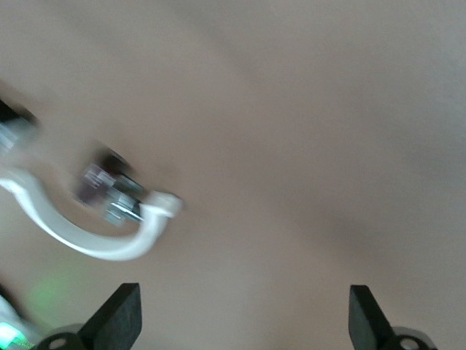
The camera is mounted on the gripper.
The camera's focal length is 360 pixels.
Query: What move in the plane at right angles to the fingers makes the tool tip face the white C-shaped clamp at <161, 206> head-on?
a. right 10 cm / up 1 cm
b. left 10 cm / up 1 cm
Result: b.
